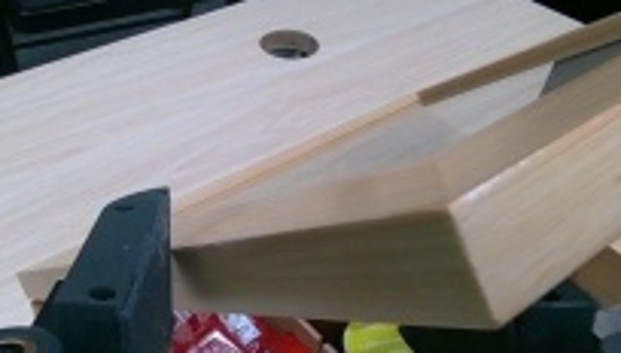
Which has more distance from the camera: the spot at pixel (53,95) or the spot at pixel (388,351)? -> spot at pixel (53,95)
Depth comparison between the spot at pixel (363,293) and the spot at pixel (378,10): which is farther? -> spot at pixel (378,10)
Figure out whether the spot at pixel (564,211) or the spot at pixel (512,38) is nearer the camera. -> spot at pixel (564,211)
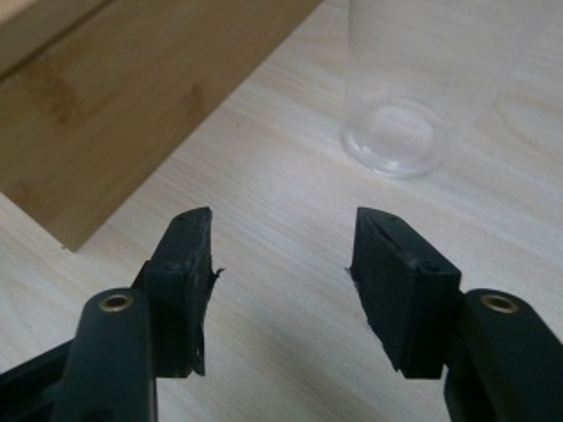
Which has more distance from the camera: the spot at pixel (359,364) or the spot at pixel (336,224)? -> spot at pixel (336,224)
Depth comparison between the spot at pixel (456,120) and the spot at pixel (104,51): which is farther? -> spot at pixel (456,120)
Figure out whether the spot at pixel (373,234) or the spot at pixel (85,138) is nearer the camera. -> spot at pixel (373,234)
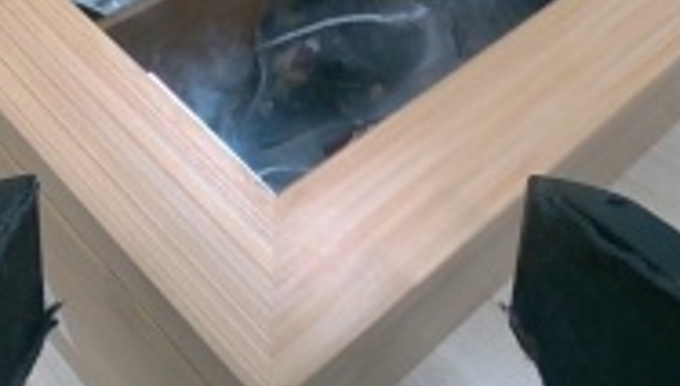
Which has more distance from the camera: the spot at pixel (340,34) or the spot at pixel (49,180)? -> spot at pixel (340,34)
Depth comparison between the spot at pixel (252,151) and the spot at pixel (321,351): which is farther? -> spot at pixel (252,151)
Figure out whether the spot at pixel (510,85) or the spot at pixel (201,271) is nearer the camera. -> spot at pixel (201,271)
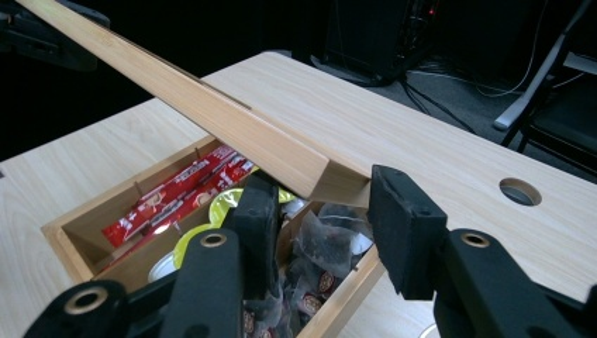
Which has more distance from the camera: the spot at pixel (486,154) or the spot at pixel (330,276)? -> spot at pixel (486,154)
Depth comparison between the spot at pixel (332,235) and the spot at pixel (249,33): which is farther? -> spot at pixel (249,33)
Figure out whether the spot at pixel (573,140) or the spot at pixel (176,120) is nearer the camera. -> spot at pixel (176,120)
